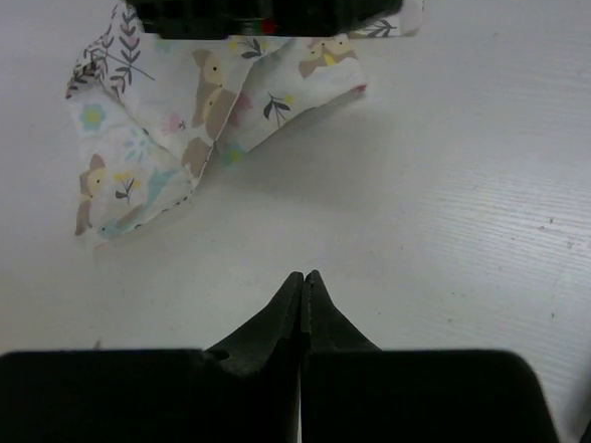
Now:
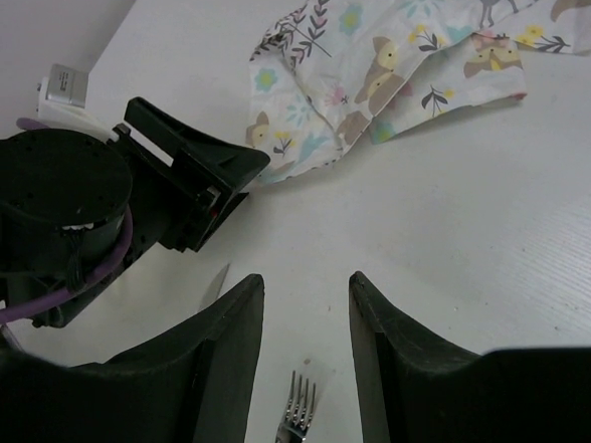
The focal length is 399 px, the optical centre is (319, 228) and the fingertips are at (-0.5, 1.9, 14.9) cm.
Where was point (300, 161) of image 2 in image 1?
[148, 203]
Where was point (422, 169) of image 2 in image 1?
[282, 184]
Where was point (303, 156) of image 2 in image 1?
[151, 196]
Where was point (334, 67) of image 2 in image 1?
[161, 91]
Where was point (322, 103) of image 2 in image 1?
[159, 134]
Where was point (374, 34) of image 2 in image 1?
[192, 48]
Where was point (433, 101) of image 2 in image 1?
[275, 110]
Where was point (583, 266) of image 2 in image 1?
[459, 250]
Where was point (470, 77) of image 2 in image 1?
[307, 77]
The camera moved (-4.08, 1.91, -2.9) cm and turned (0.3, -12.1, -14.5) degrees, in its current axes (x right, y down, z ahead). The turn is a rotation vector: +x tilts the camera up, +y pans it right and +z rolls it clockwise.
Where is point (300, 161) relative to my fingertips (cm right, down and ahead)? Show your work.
In image 1: (148, 203)
Lens distortion: small
Corrected for the turn = (148, 203) rotated by (-0.3, 12.1, 14.5) degrees = (250, 177)
Parallax in x = 250 - 300 = -50 px
Pixels from centre = 250 - 319 = -69 px
Depth = (focal length * move right - pixels from centre * move ahead) / parallax = (399 * (-4.08) - (-69) * (-2.9)) / (-50) = (-1627.92 - 200.1) / (-50) = -1828.02 / (-50) = 36.6 cm
Right of the camera = (x - centre x) * depth / focal length = (300 - 319) * 36.6 / 399 = -1.7 cm
Down from the camera = (y - centre y) * depth / focal length = (161 - 228) * 36.6 / 399 = -6.1 cm
Offset = (right, down, depth) - fingertips = (-1.7, -6.1, 36.6) - (-0.5, 1.9, 14.9) = (-1.2, -8.0, 21.7) cm
Between the fingers? no
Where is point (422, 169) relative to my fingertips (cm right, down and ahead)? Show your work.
In image 1: (282, 184)
Lens distortion: small
Corrected for the turn = (282, 184) rotated by (-0.3, 12.1, 14.5) degrees = (378, 189)
Parallax in x = 378 - 422 = -44 px
Pixels from centre = 378 - 319 = 59 px
Depth = (focal length * move right - pixels from centre * move ahead) / parallax = (399 * (-4.08) - 59 * (-2.9)) / (-44) = (-1627.92 - (-171.1)) / (-44) = -1456.82 / (-44) = 33.1 cm
Right of the camera = (x - centre x) * depth / focal length = (422 - 319) * 33.1 / 399 = 8.5 cm
Down from the camera = (y - centre y) * depth / focal length = (169 - 228) * 33.1 / 399 = -4.9 cm
Offset = (right, down, depth) - fingertips = (8.5, -4.9, 33.1) - (-0.5, 1.9, 14.9) = (9.0, -6.8, 18.2) cm
Between the fingers? no
